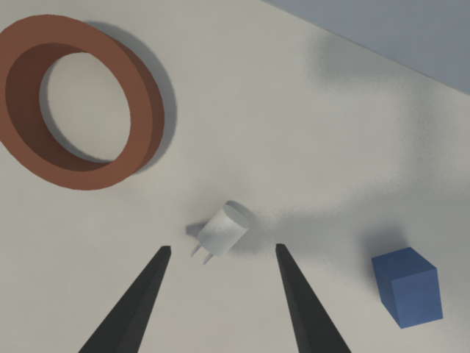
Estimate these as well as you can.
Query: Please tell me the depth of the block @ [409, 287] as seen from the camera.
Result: About 17 cm
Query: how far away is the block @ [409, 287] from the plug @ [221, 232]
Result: About 15 cm
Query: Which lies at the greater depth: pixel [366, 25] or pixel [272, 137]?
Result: Pixel [366, 25]
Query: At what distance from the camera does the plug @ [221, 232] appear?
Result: About 16 cm
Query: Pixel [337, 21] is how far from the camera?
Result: About 88 cm
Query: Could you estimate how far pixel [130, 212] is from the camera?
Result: About 18 cm
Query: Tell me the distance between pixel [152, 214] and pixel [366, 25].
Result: About 112 cm
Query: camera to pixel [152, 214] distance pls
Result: About 18 cm
